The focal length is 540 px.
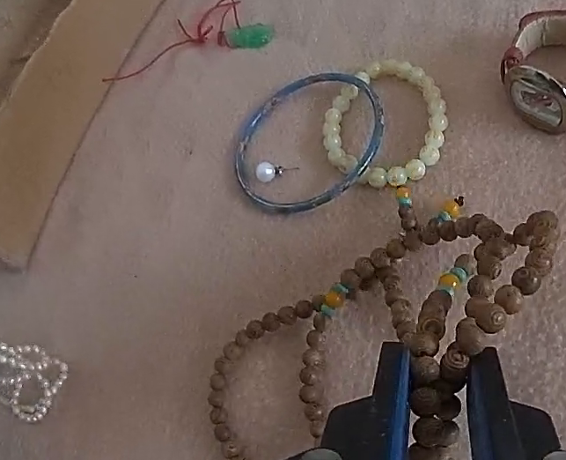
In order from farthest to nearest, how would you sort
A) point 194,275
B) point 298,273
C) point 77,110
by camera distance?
point 77,110 > point 194,275 > point 298,273

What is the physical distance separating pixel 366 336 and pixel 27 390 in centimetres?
17.4

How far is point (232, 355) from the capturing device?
199 millimetres

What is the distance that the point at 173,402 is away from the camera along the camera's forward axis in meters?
0.202

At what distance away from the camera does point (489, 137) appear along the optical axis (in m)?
0.199

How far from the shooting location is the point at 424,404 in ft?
0.364

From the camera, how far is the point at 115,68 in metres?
0.323

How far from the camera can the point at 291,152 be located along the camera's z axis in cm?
23.5

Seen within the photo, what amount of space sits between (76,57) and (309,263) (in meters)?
0.190

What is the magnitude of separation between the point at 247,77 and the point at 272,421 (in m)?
0.171

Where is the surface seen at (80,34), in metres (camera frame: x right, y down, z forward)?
(-0.123, -0.108, 0.286)

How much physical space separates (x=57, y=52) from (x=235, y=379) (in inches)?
7.86

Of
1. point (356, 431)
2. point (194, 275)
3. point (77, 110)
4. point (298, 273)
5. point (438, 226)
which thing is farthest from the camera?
point (77, 110)

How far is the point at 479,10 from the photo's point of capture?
0.234 m

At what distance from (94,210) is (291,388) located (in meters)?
0.149

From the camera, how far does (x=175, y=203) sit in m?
0.249

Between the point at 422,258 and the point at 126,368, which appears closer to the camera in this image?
the point at 422,258

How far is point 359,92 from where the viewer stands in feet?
0.774

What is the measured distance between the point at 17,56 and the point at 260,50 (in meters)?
0.260

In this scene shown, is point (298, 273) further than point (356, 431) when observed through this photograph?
Yes

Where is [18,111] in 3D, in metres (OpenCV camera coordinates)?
(-0.141, -0.058, 0.253)

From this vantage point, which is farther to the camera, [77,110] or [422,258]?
[77,110]

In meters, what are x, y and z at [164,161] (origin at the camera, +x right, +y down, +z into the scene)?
(-0.061, -0.033, 0.267)
